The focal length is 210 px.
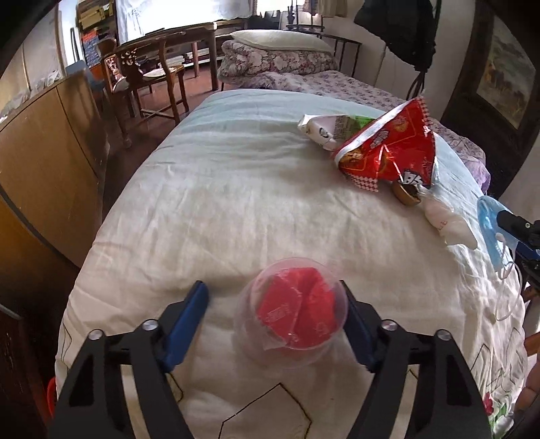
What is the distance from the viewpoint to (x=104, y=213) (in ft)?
2.563

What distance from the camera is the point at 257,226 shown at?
143 mm

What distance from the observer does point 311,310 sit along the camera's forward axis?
87 millimetres

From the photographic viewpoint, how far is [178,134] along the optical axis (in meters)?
0.220

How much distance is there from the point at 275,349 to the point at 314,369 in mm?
25

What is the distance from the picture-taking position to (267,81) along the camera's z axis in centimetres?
92.6

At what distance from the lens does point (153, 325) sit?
0.068 meters

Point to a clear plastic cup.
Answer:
(292, 314)

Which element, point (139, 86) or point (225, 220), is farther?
point (139, 86)

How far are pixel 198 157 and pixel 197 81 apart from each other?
251.9 centimetres

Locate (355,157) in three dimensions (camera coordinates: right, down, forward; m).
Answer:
(0.067, -0.058, 0.149)

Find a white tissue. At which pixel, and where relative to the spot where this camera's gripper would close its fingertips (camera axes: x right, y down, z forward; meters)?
[446, 220], offset (0.154, -0.044, 0.005)

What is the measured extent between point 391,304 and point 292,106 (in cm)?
27.1

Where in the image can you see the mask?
(488, 220)

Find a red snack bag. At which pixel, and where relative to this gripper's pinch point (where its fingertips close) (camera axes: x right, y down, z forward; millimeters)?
[388,152], offset (96, -98, 12)

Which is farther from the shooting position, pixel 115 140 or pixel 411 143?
pixel 115 140

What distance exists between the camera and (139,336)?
6.0 cm

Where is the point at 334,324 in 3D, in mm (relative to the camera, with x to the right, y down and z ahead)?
(29, 43, 86)

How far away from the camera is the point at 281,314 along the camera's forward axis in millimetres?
86

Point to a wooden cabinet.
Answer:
(51, 152)

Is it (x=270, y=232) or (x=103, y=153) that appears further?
(x=103, y=153)

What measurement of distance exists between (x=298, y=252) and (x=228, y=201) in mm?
66

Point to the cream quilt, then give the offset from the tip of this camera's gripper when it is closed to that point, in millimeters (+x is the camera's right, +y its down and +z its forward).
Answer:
(236, 209), offset (-25, -49, 20)
